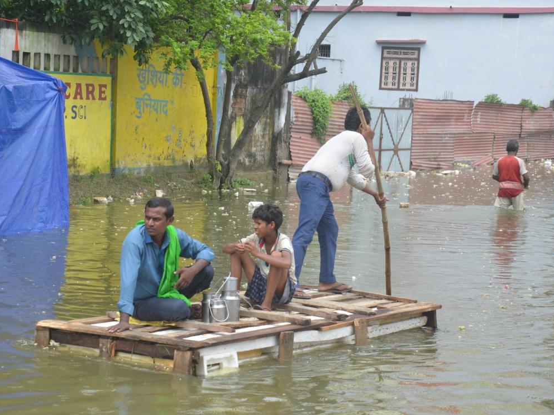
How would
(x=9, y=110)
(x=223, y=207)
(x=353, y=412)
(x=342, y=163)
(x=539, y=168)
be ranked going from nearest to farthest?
(x=353, y=412), (x=342, y=163), (x=9, y=110), (x=223, y=207), (x=539, y=168)

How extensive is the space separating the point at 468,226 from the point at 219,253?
16.1 ft

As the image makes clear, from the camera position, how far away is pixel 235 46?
14.3 m

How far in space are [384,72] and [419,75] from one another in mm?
1309

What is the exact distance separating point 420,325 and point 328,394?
1955mm

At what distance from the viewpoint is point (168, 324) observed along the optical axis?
569 centimetres

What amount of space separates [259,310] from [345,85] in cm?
2276

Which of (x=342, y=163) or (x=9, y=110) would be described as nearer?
(x=342, y=163)

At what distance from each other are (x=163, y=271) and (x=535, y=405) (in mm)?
2535

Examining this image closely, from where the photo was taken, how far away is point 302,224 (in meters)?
7.21

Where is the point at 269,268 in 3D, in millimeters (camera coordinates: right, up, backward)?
(-57, -460, -6414)

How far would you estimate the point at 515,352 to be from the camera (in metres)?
6.18

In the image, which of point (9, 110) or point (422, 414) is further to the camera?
point (9, 110)

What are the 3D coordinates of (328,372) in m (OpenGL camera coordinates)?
(0.34, -1.08, -5.53)

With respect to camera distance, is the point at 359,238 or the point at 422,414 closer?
the point at 422,414

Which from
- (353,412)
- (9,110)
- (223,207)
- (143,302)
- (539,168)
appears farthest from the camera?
(539,168)

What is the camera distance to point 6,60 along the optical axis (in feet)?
34.4

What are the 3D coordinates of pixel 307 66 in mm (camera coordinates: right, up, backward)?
(596, 2771, -16531)

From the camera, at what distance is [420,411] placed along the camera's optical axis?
4835 mm

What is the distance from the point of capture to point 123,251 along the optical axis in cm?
556

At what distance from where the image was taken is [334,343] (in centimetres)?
616

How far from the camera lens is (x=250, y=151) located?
740 inches

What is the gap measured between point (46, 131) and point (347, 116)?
4678 millimetres
